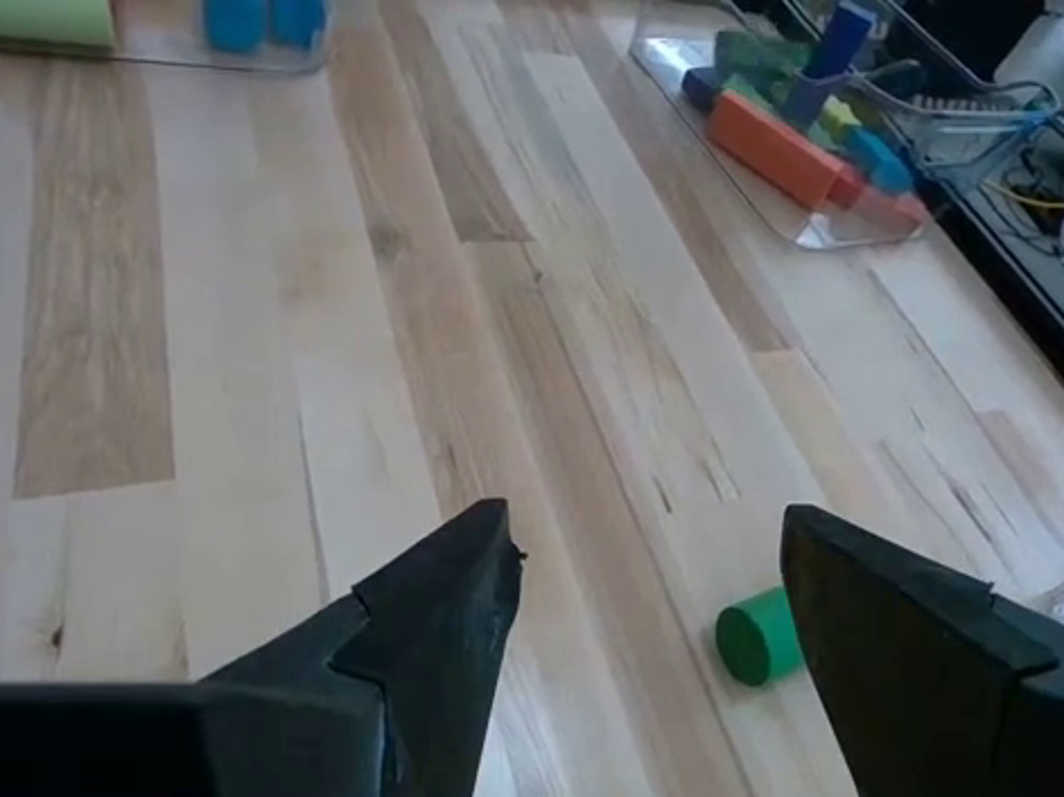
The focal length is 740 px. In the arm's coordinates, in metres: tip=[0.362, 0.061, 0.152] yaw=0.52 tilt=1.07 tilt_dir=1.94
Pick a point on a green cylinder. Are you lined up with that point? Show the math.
Green cylinder: at (757, 640)
Going straight down, the gripper lands at: (488, 779)
Gap right in the picture ≈ 0.087 m
Gap up in the picture ≈ 0.046 m
Picture right, in the arm's axes = (cos(yaw), sin(yaw)) = (cos(0.52), sin(0.52)) = (0.868, 0.497)
Picture up, in the arm's axes = (-sin(yaw), cos(yaw)) = (-0.497, 0.868)
Move = gap right · picture right + gap up · picture up = 0.087 · (0.868, 0.497) + 0.046 · (-0.497, 0.868) = (0.053, 0.083) m
New position = tip + move = (0.362, 0.061) + (0.053, 0.083) = (0.415, 0.144) m
Length of the move = √(0.053² + 0.083²) = 0.098 m
Lined up (within 0.02 m)? 0.098 ≥ 0.02, so no
